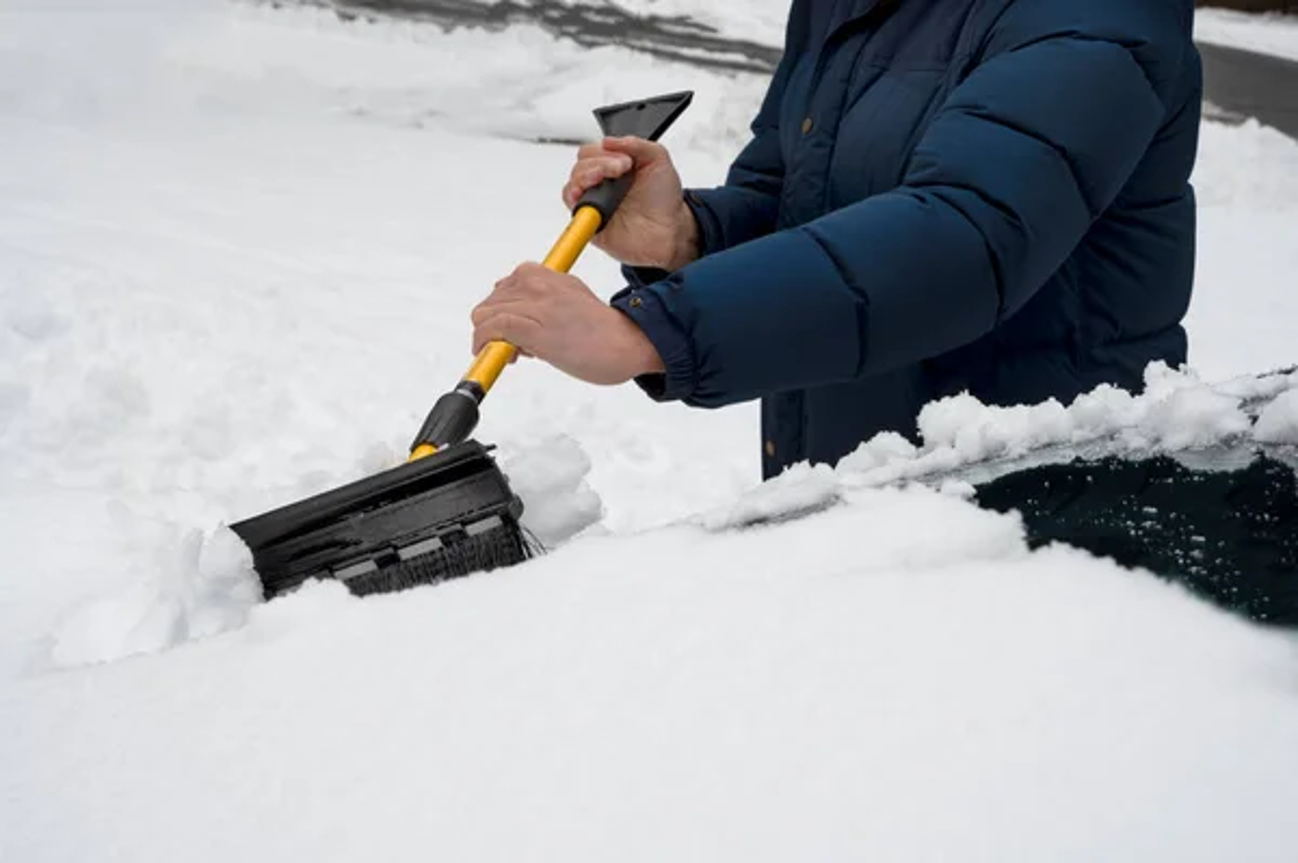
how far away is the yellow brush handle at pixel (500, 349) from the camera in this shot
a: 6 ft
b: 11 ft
a
